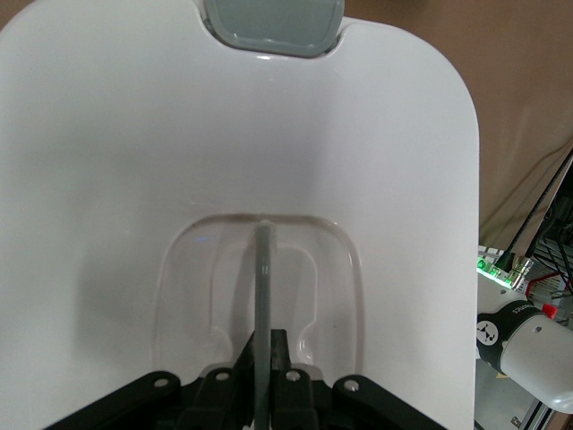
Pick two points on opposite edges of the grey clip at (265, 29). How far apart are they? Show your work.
Physical size ≈ 6.5 cm
Edges: (209, 29), (337, 29)
Size in pixels = 337 - 209 = 128 px
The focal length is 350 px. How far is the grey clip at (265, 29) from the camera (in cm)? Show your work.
Depth = focal length * physical size / size in pixels = 350 * 6.5 / 128 = 17.8 cm
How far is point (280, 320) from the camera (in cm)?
19.3
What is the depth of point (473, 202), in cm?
20.0
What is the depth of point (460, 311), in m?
0.212
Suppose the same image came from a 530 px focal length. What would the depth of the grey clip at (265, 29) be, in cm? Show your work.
Depth = focal length * physical size / size in pixels = 530 * 6.5 / 128 = 26.9 cm
